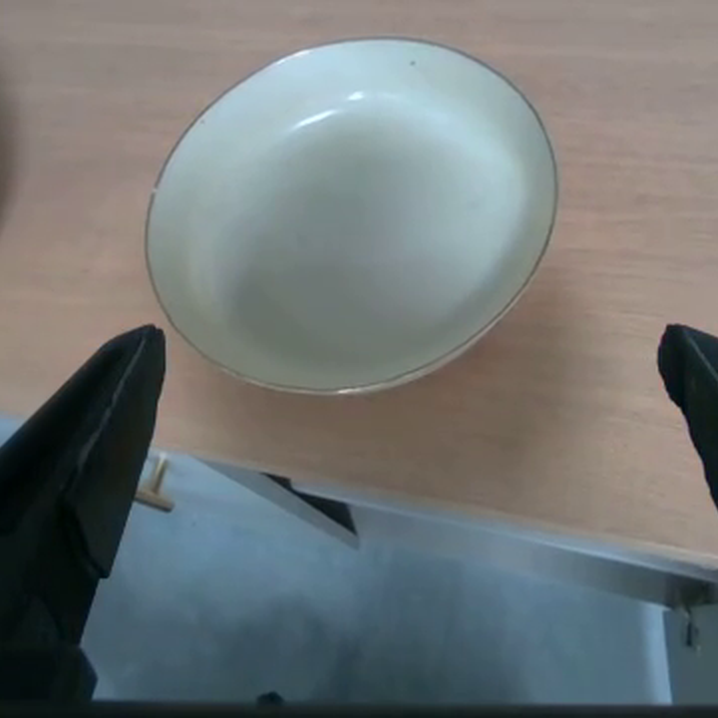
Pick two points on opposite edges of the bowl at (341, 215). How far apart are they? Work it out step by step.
True size: about 13.7 cm
Edge pixels: (148, 215), (553, 215)
Size in the image = 553 - 148 = 405 px
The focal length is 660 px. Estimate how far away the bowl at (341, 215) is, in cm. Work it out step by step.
Distance = focal length * true size / size in the image = 660 * 13.7 / 405 = 22.3 cm
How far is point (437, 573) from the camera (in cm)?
92.0
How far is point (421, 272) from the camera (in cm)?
21.1
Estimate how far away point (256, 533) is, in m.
0.996
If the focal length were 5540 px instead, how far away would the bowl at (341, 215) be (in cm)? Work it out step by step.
Distance = focal length * true size / size in the image = 5540 * 13.7 / 405 = 187.4 cm
